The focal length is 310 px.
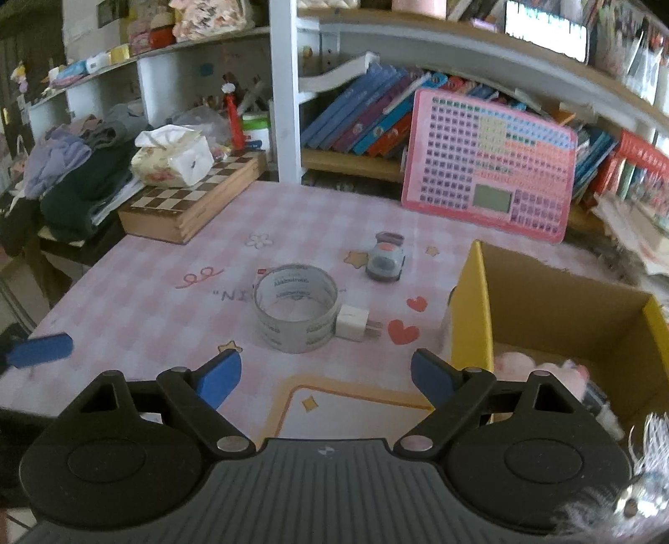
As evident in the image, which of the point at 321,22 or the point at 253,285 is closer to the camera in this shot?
the point at 253,285

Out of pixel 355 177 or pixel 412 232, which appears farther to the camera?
pixel 355 177

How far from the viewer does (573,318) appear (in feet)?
0.803

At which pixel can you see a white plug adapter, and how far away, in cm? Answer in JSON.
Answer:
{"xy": [353, 324], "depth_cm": 29.5}

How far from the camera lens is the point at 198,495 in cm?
3.8

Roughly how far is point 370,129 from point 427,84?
14.6 centimetres

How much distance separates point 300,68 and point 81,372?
63.2 centimetres

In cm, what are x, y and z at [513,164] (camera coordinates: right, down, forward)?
(32.7, -19.5, 43.7)

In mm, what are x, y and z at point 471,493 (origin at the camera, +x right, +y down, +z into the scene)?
(24, 35, 38)

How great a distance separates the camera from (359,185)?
589 millimetres

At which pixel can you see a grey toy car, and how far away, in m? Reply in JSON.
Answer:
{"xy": [387, 260], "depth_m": 0.357}

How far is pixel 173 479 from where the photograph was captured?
0.132ft

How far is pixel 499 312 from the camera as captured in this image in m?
0.275

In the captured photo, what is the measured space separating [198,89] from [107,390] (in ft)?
3.207

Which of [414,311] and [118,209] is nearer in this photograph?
[414,311]

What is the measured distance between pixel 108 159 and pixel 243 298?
0.439 m

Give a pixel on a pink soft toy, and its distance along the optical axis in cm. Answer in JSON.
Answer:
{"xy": [519, 364], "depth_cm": 21.4}

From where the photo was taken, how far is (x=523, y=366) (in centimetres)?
20.9

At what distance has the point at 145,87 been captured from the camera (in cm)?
58.0

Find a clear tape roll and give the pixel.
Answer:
(295, 314)

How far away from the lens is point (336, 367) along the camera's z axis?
287 millimetres

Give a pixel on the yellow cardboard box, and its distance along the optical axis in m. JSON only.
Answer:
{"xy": [473, 314], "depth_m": 0.204}
